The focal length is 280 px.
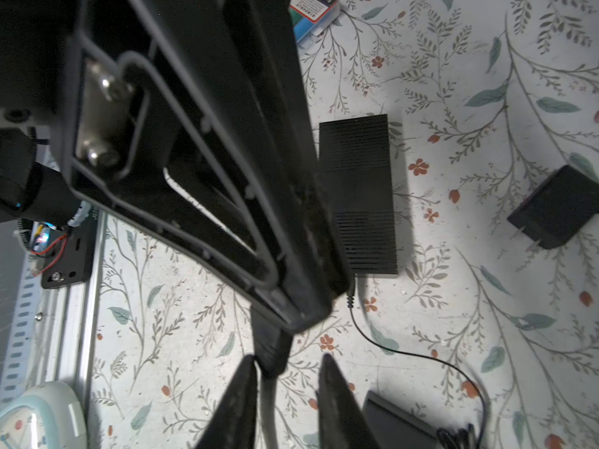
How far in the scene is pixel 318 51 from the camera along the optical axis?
13.03 inches

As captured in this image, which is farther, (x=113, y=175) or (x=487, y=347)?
(x=487, y=347)

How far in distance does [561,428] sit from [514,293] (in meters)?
0.084

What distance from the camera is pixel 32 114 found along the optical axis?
0.223 feet

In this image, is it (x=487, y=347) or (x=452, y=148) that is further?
(x=452, y=148)

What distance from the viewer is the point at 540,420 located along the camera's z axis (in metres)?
0.206

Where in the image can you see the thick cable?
(269, 413)

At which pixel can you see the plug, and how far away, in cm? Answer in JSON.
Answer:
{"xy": [271, 349], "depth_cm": 8.5}

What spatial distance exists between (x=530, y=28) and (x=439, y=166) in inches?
6.35

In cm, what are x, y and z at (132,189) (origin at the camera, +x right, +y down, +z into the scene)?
(-4.8, -1.0, 7.7)

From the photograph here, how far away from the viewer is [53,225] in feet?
1.097

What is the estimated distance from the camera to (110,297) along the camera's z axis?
318mm

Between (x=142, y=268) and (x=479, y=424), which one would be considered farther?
(x=142, y=268)

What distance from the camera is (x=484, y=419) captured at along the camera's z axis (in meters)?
0.211

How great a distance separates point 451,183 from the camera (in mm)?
258

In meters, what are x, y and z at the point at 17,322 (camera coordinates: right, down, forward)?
(-0.358, 0.116, 0.341)

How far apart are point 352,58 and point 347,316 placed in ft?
0.876

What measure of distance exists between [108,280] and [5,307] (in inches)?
6.49

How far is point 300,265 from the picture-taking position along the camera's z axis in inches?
2.39
